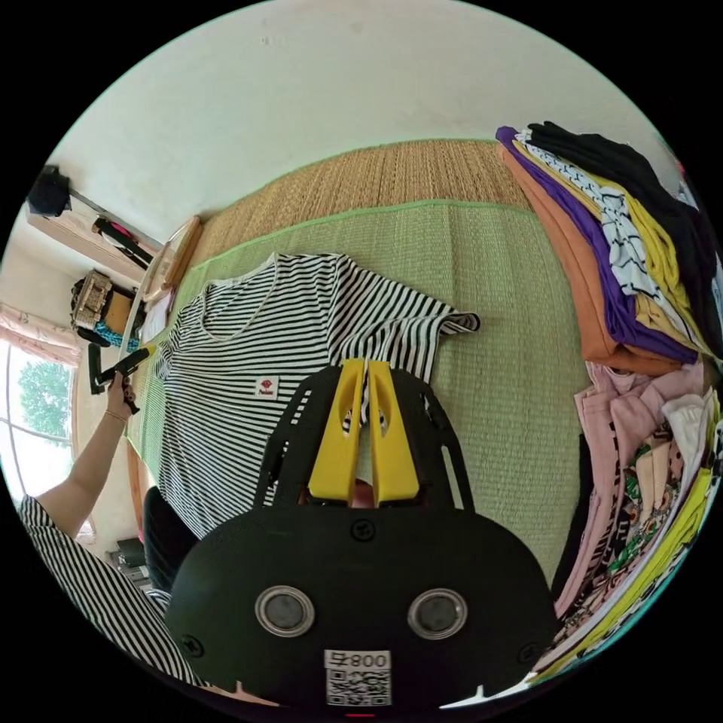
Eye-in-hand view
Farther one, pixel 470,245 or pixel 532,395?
Pixel 470,245
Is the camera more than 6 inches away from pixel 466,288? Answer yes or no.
Yes
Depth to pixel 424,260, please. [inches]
~11.3 inches
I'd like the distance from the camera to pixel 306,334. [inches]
~13.2 inches
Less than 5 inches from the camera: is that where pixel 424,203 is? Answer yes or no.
No
